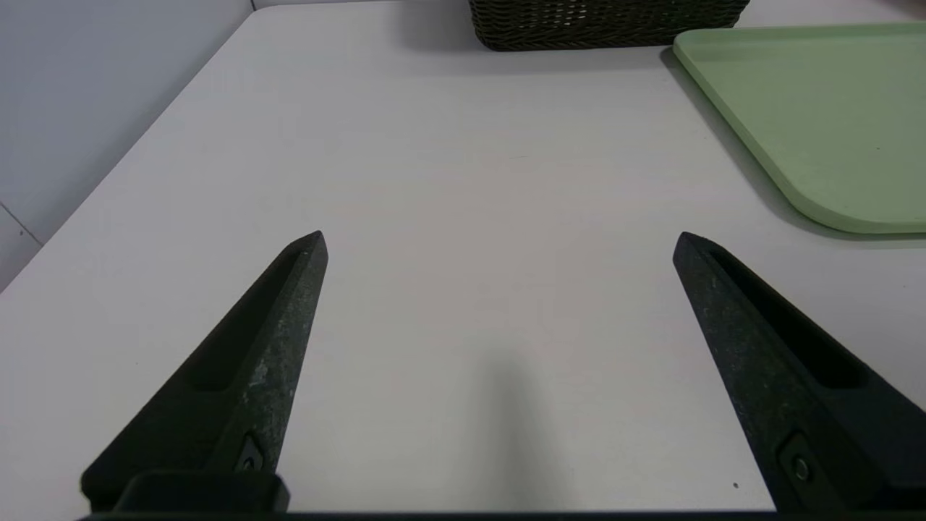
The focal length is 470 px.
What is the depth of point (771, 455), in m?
0.081
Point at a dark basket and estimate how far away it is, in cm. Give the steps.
Position in the image: (519, 24)
Edge pixels: (474, 25), (732, 25)
Size in pixels = 732 - 474 = 258 px
Actual size ≈ 23.1 cm
Distance = focal length × actual size / size in pixels = 470 × 23.1 / 258 = 42.1 cm
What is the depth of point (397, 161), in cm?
31.6
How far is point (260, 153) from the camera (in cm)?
33.0
